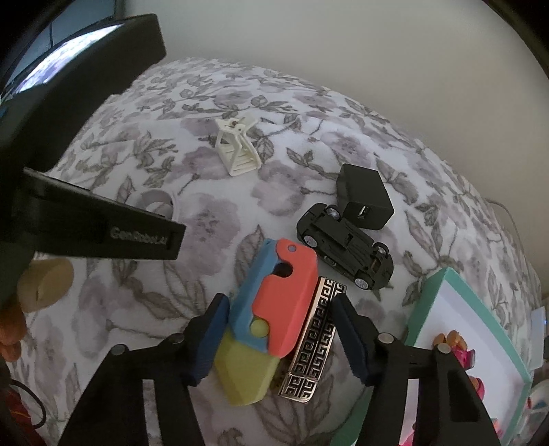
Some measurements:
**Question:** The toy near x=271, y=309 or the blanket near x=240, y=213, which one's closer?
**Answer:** the toy

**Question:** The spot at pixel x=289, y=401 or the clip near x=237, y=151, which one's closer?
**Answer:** the spot at pixel x=289, y=401

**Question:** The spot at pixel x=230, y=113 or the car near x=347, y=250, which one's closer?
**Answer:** the car near x=347, y=250

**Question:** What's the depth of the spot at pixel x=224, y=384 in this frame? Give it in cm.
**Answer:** 9.4 centimeters

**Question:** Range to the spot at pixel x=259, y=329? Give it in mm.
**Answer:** 98 millimeters

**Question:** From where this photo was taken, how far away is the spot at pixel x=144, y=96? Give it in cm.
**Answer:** 29.4 centimeters

